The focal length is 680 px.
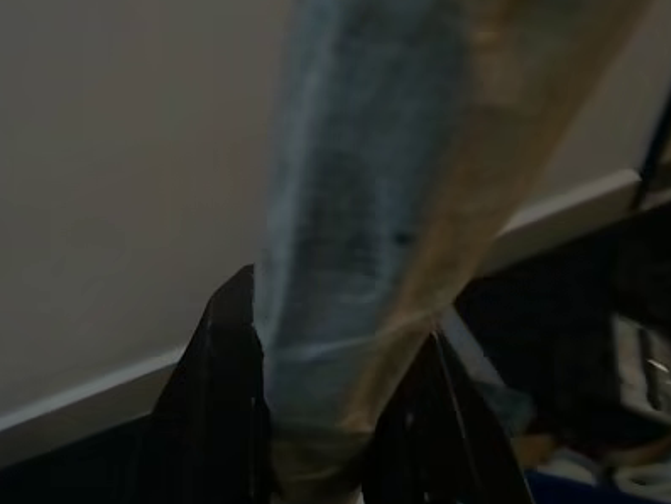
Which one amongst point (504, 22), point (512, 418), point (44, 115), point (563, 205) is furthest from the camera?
point (563, 205)

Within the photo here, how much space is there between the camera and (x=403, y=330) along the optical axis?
0.062m

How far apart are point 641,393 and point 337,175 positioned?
76.3cm

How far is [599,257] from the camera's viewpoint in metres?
0.879

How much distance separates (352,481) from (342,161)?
0.126ft

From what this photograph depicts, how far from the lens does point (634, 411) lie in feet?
2.370

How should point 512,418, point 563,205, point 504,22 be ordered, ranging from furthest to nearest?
point 563,205 → point 512,418 → point 504,22

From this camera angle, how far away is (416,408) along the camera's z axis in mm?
71

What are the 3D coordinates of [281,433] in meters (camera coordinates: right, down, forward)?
(-0.006, 0.018, 0.070)

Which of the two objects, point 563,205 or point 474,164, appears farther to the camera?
point 563,205

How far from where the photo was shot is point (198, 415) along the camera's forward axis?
6.6 centimetres

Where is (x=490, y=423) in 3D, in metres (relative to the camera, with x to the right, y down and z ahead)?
(0.016, 0.018, 0.072)

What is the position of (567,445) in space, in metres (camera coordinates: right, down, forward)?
(0.234, 0.196, 0.723)

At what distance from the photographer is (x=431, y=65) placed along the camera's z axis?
5.5cm

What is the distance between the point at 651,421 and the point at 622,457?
0.164 feet

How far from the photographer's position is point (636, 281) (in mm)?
834

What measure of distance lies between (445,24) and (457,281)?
0.076ft

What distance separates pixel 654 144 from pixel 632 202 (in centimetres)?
9.4

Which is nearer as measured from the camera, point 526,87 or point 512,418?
point 526,87

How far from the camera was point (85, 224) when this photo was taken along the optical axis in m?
0.526

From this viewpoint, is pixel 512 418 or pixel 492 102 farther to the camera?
pixel 512 418

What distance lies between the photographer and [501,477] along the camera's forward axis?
0.068 m

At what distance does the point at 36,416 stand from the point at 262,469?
0.720m
